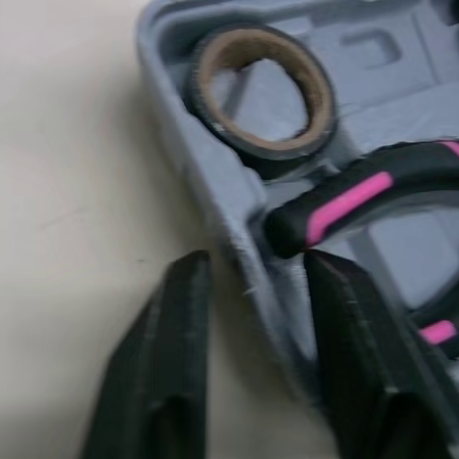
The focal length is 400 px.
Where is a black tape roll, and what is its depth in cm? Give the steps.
Location: (233, 46)
Edges: (205, 36), (319, 151)
Apparent size = √((319 − 205)² + (151 − 36)²) = 162 px
Real size ≈ 4.0 cm
Distance from the camera = focal length × real size / apparent size = 400 × 4.0 / 162 = 9.9 cm
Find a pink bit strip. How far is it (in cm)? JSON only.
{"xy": [376, 184], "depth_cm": 10.1}
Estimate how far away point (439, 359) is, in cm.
6.1
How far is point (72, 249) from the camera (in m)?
0.101
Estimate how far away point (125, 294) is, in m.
0.100
